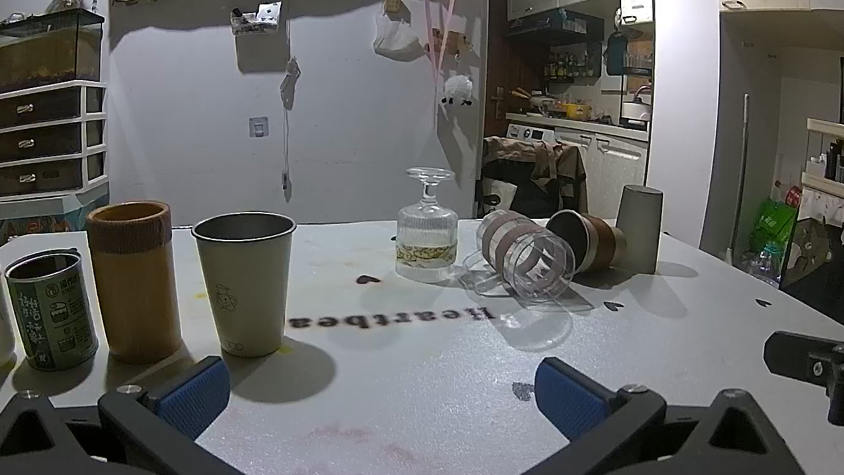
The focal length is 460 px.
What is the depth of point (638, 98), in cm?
208.9
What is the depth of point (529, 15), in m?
2.942
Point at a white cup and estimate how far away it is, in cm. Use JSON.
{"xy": [244, 249], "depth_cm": 32.1}
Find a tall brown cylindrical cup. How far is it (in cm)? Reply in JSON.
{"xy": [130, 246], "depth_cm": 30.5}
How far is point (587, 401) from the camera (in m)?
0.107
